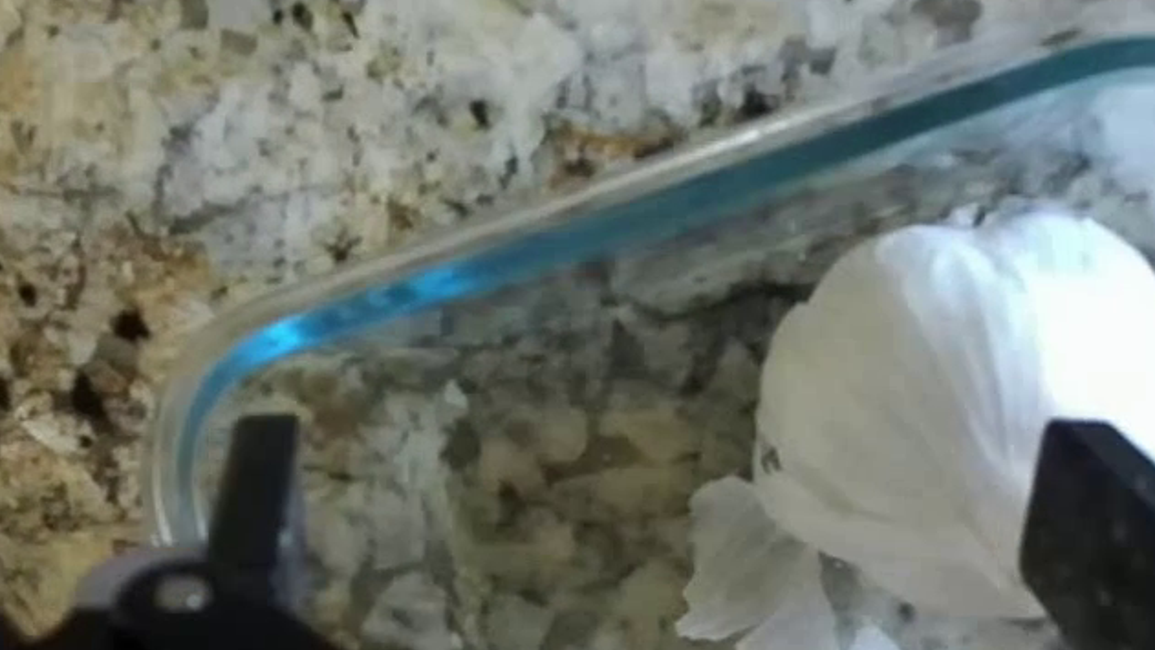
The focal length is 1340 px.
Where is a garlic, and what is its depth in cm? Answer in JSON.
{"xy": [971, 332], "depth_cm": 18.2}
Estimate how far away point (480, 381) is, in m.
0.244
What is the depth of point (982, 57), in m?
0.203
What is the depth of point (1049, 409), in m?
0.181
